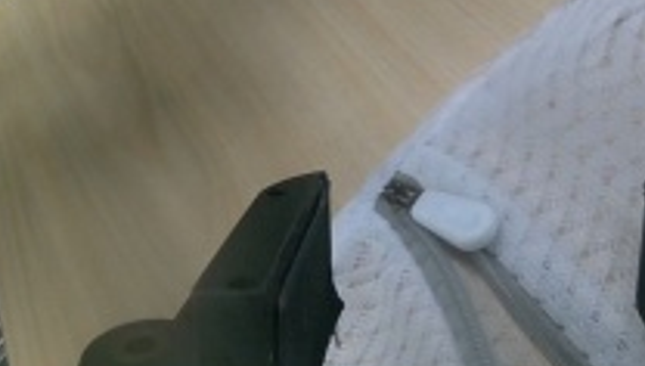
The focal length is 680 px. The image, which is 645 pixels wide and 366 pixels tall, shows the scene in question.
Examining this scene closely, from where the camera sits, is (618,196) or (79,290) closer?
(618,196)

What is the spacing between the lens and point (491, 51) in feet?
0.52

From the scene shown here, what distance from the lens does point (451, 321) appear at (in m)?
0.14

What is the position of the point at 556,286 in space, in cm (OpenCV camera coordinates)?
(4.5, 2.0, 12.5)

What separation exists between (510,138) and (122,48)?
169mm

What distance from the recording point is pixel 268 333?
0.244 ft

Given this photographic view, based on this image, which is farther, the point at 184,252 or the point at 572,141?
the point at 184,252

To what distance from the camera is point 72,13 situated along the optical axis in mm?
295

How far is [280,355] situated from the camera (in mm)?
76

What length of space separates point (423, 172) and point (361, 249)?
0.02m

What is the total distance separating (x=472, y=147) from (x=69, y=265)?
0.450 feet

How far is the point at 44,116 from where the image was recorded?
27.1cm

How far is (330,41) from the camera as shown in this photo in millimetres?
196

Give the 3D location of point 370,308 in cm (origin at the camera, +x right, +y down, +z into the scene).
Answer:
(1.1, 2.7, 14.5)

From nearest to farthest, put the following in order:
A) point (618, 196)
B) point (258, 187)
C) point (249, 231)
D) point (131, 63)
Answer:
point (249, 231)
point (618, 196)
point (258, 187)
point (131, 63)

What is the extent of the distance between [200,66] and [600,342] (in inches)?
6.26

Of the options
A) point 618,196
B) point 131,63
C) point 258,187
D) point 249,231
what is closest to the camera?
point 249,231

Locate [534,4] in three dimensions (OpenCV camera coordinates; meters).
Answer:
(0.051, -0.043, 0.157)

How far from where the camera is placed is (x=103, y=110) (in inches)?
9.87

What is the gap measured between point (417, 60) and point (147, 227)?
0.310ft

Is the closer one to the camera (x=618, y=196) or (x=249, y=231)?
(x=249, y=231)

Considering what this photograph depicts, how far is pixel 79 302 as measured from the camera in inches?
8.35

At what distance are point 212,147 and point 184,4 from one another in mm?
71
